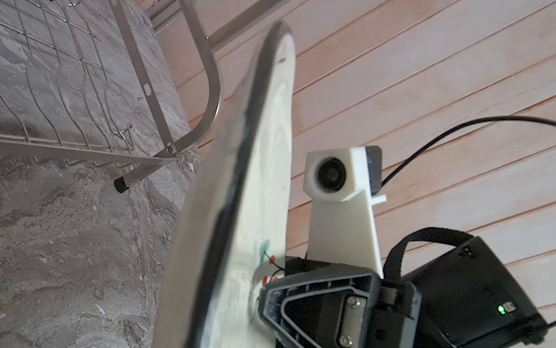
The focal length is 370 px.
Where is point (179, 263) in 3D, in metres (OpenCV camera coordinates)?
(-0.021, 0.018, 0.076)

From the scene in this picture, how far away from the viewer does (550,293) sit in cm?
70.0

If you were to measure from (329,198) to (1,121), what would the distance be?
25.4 centimetres

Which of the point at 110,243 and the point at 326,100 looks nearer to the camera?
the point at 110,243

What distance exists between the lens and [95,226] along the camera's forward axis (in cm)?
32.1

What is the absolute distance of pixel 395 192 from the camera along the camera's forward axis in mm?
727

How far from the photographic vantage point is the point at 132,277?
13.60 inches

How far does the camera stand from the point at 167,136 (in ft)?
1.226

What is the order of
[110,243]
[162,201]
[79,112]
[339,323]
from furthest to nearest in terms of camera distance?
[162,201] > [79,112] > [110,243] > [339,323]

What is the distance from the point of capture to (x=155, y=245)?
412 millimetres

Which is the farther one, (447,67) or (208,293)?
(447,67)

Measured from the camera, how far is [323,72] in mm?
745

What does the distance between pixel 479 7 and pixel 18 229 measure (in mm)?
732

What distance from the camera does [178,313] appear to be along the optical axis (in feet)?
0.227

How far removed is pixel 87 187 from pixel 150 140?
7.47 inches

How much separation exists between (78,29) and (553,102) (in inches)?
27.18

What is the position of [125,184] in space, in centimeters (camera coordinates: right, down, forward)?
(-16.6, 0.9, 38.4)

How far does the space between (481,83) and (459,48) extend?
0.062m

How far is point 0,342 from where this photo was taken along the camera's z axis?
18.5 centimetres

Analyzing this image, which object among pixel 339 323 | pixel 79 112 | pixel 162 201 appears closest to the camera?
pixel 339 323

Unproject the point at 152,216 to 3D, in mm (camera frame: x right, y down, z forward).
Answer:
(-152, 47, 432)

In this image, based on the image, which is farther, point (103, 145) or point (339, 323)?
point (103, 145)

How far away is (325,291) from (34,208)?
223mm
